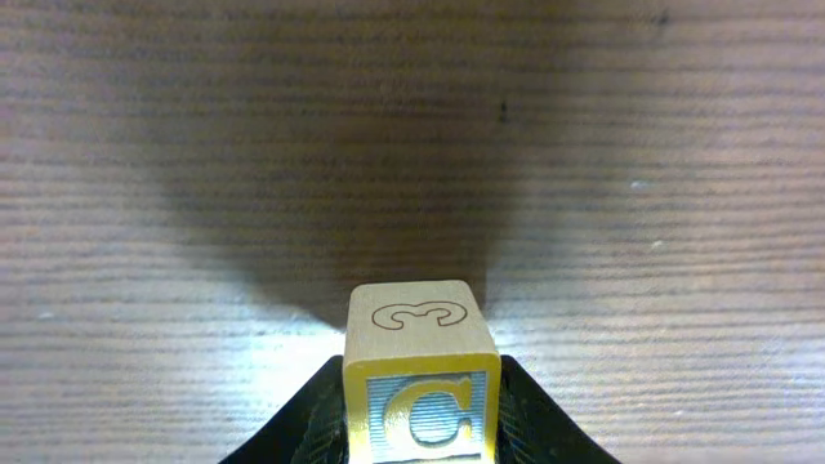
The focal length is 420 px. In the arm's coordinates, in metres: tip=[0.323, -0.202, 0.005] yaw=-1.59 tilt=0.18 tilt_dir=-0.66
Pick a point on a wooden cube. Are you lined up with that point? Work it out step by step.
Wooden cube: at (422, 338)
Going straight down, the gripper lands at: (411, 381)
Offset right in the image ≈ 0.001 m
Offset up in the image ≈ 0.018 m
Image right, in the arm's axes = (cos(yaw), sin(yaw)) = (cos(-1.59), sin(-1.59)) = (-0.019, -1.000)
Image up, in the arm's axes = (-sin(yaw), cos(yaw)) = (1.000, -0.019)
Move = offset right · image right + offset up · image up = 0.001 · (-0.019, -1.000) + 0.018 · (1.000, -0.019) = (0.018, -0.001) m
New position = tip + move = (0.323, -0.202) + (0.018, -0.001) = (0.341, -0.203) m
Length of the move = √(0.018² + (-0.001)²) = 0.018 m
Lined up (within 0.02 m)? 0.018 < 0.02, so yes
